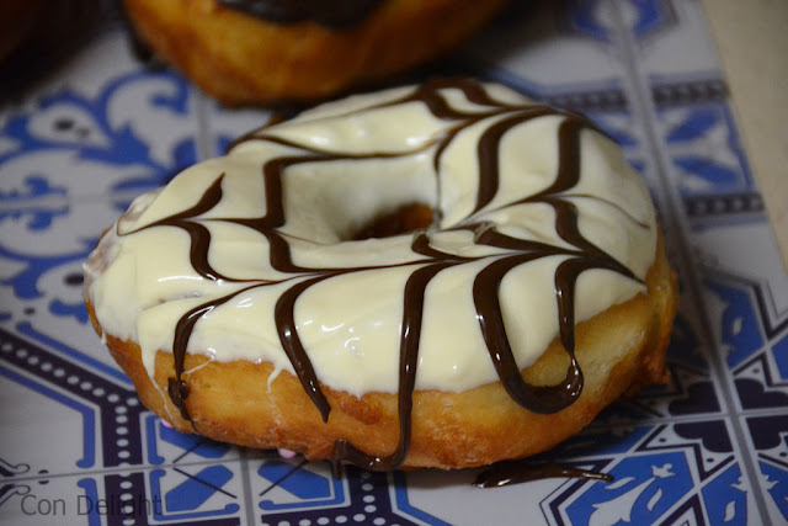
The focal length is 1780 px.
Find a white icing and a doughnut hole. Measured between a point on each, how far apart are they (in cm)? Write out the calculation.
White icing: at (342, 208), depth ~ 30.2 cm
Doughnut hole: at (397, 222), depth ~ 30.7 cm
Offset across the image ~ 0.9 cm
Depth offset = 30.7 - 30.2 = 0.5 cm
Distance = sqrt(offset across the image**2 + depth offset**2) = sqrt(0.9**2 + 0.5**2) = 1.0 cm
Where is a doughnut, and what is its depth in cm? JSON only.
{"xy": [390, 281], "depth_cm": 27.2}
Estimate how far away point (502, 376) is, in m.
0.267
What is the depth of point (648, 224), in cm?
29.0
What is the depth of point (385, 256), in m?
0.280
